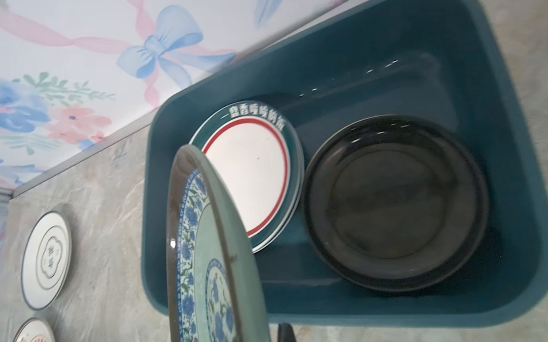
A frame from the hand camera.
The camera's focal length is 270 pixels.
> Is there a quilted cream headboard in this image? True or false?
false
